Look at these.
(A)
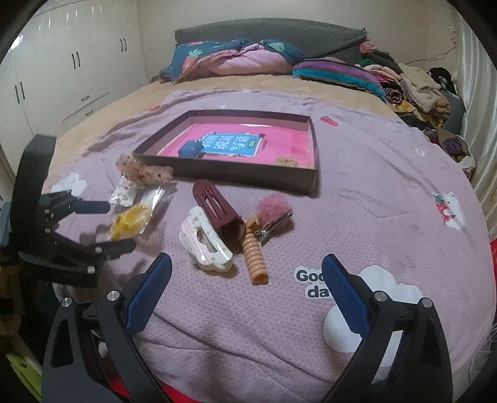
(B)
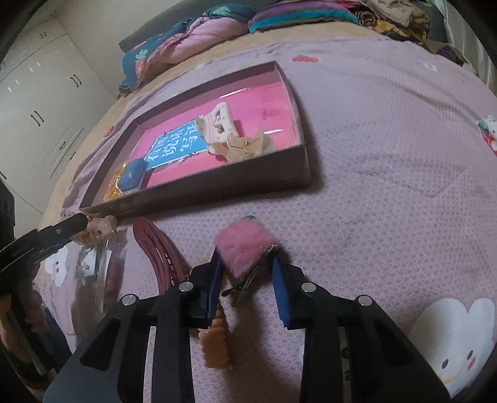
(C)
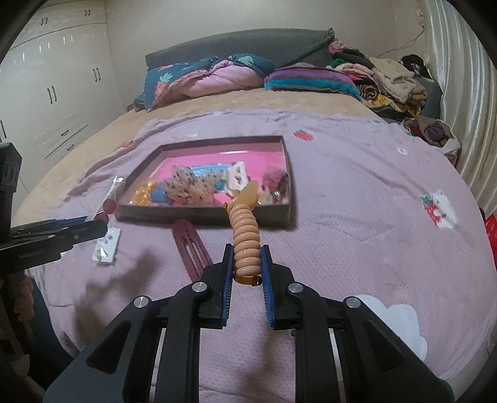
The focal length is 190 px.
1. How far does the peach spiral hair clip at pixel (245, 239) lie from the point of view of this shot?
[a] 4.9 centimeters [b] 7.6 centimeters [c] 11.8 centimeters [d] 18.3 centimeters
c
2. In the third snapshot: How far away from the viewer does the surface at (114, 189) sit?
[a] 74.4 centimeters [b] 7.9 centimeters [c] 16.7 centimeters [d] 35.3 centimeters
c
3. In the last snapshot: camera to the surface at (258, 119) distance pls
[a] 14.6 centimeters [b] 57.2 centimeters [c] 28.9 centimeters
b
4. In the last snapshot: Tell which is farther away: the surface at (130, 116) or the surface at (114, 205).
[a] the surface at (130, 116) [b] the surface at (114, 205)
a
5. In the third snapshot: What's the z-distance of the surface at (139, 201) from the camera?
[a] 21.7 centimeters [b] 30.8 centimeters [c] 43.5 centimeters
b
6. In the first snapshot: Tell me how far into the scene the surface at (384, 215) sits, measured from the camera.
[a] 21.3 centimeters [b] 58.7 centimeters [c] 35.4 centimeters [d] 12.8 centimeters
a
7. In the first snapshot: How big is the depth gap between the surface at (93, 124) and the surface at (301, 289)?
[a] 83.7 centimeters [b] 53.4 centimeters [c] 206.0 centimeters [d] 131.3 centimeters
b
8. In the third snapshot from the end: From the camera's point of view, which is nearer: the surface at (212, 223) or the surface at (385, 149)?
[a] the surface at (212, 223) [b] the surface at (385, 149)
a
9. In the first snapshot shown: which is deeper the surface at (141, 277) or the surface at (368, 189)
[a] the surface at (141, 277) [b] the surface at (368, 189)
b
